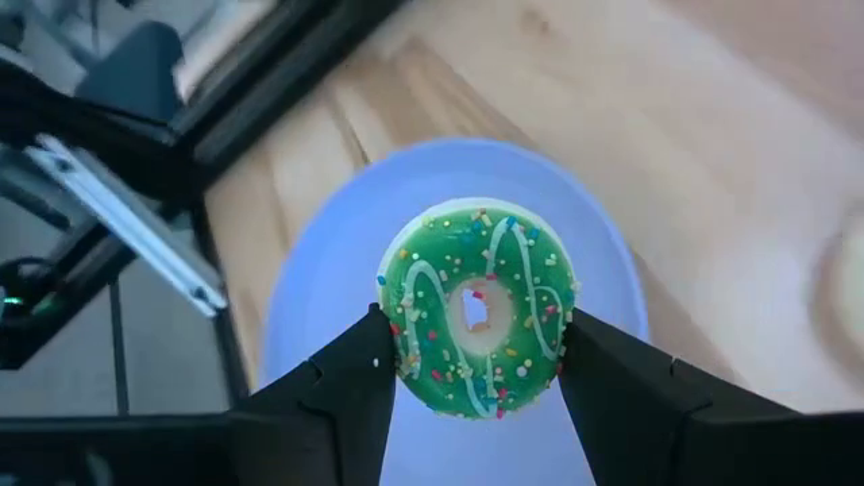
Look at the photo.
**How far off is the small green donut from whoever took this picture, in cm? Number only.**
9.4

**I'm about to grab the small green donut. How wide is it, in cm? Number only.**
4.2

